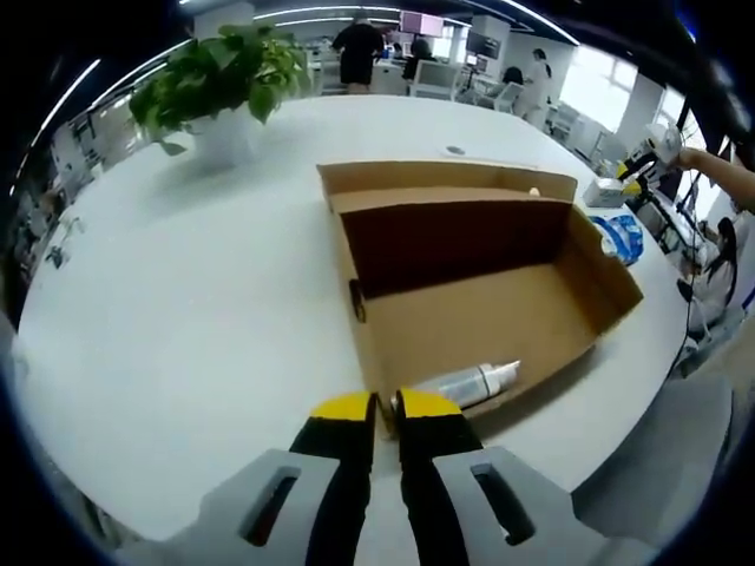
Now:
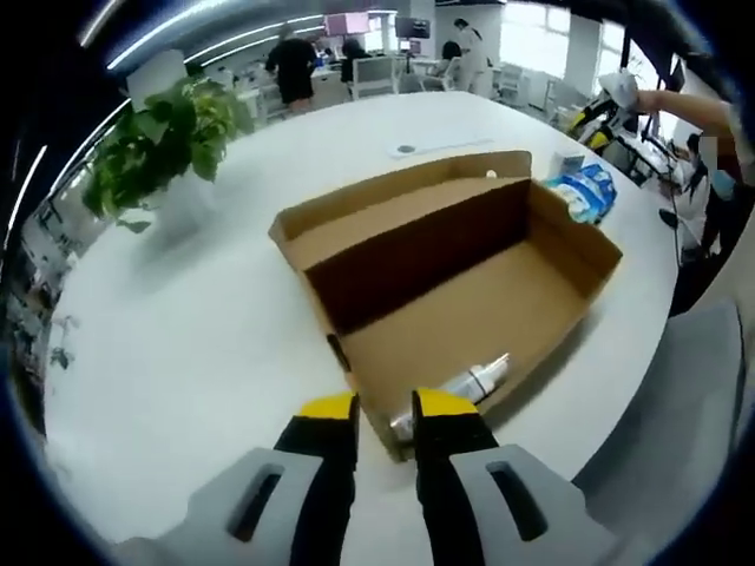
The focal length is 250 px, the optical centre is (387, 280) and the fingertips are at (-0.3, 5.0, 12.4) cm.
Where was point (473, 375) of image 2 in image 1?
[482, 373]
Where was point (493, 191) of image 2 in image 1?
[536, 202]
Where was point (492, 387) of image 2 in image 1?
[497, 390]
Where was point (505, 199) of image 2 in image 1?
[545, 215]
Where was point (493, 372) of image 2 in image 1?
[501, 375]
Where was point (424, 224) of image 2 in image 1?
[468, 209]
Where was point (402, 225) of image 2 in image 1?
[448, 202]
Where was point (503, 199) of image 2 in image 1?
[543, 214]
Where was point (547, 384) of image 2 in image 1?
[548, 404]
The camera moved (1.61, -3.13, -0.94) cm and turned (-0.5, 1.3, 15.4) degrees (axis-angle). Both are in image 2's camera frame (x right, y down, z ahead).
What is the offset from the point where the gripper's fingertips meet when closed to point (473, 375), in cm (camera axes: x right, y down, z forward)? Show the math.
Same point in image 1: (482, 373)
Lens distortion: too large to triangulate
Depth by eye ≈ 18.7 cm
Right of the camera ≈ 7.2 cm
Down from the camera ≈ 7.9 cm
Offset = (right, down, depth) - fingertips = (7.2, 7.9, 18.7) - (-0.3, 5.0, 12.4) = (7.5, 2.9, 6.3) cm
Between the fingers? no
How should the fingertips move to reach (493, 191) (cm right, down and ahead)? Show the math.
Same point in image 1: (536, 202)
Lens distortion: too large to triangulate
Depth by eye ≈ 24.1 cm
Right of the camera ≈ 11.6 cm
Down from the camera ≈ -9.7 cm
Offset = (right, down, depth) - fingertips = (11.6, -9.7, 24.1) - (-0.3, 5.0, 12.4) = (11.9, -14.7, 11.7) cm
Between the fingers? no
